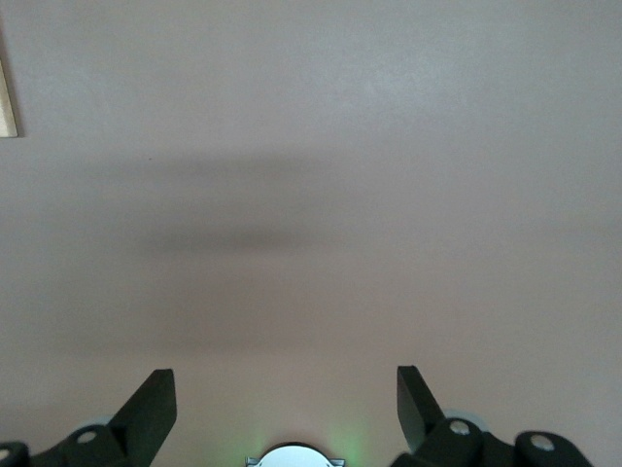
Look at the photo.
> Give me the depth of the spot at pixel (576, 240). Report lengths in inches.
21.9in
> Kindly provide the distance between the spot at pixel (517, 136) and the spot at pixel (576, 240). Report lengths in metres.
0.188m
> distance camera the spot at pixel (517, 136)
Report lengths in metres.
0.514m
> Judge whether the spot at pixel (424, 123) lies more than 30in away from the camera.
no
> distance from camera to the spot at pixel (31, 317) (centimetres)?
61.9cm
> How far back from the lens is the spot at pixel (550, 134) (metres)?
0.512m
